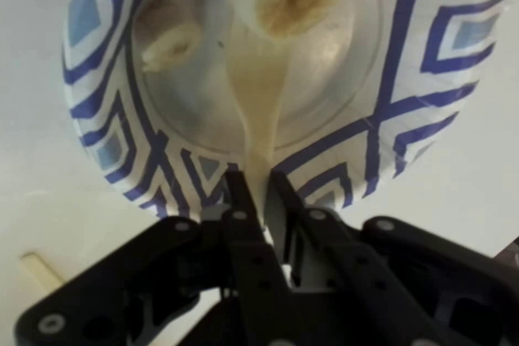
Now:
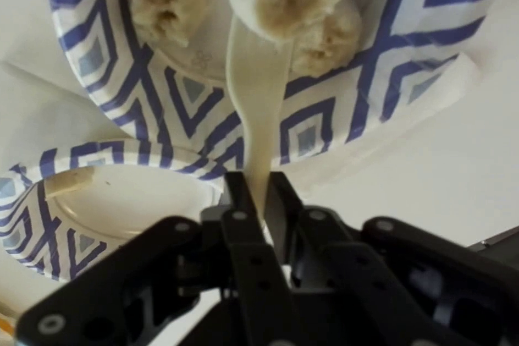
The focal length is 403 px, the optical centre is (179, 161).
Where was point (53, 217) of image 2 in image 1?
[155, 131]
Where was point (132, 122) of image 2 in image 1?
moved
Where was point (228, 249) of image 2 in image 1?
on the gripper
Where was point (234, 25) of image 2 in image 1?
moved
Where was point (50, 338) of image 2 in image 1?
on the gripper
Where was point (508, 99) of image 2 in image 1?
out of view
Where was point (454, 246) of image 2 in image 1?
on the gripper
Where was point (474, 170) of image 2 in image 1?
out of view
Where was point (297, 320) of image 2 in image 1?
on the gripper
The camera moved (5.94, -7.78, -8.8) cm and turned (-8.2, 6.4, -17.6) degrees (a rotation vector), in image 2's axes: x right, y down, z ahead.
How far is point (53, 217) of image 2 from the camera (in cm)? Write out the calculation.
In image 1: (155, 131)
Lens distortion: small
Corrected for the turn = (155, 131) rotated by (8.2, -6.4, 17.6) degrees = (129, 59)
Parallax in y = 59 - 217 = -158 px
Pixels from centre = 59 - 161 = -102 px
Depth = (focal length × move down - pixels from centre × move ahead) / parallax = (403 × (-7.78) - (-102) × (-8.8)) / (-158) = (-3135.34 - 897.6) / (-158) = -4032.94 / (-158) = 25.5 cm
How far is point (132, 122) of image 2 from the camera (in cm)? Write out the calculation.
In image 1: it moved, so can't triangulate
Depth by eye ≈ 16.7 cm
